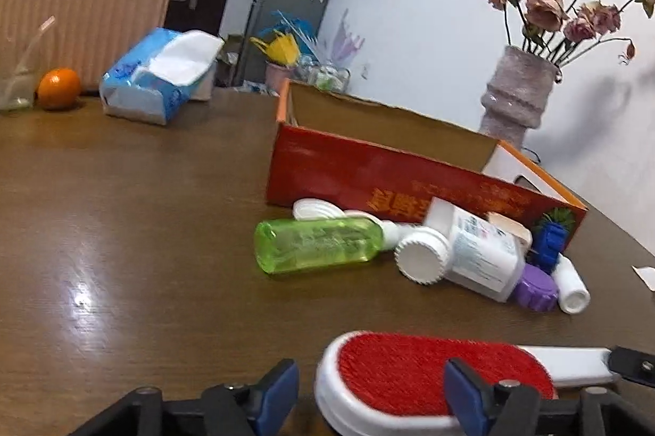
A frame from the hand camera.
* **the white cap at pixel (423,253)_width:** 3.8 centimetres
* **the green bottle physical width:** 3.1 centimetres
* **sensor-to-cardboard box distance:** 30.4 centimetres
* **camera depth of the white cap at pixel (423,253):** 27.6 centimetres
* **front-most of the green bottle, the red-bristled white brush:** the red-bristled white brush
